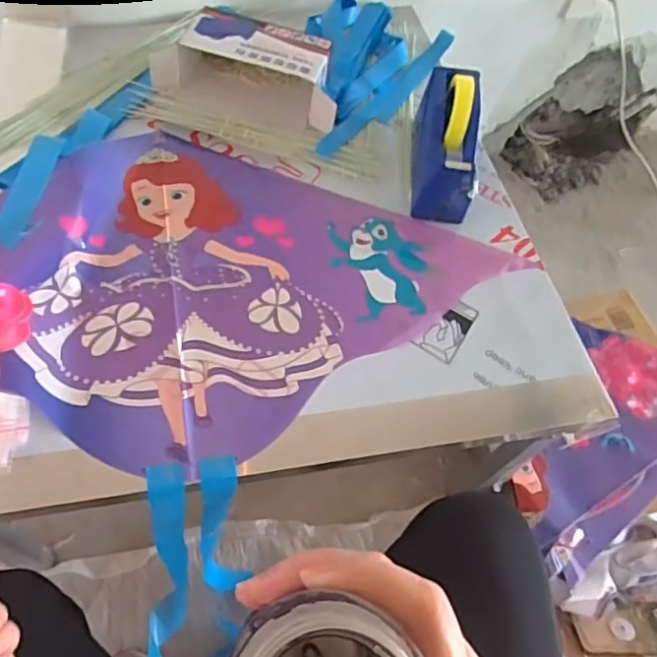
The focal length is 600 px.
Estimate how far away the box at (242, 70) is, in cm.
90.4
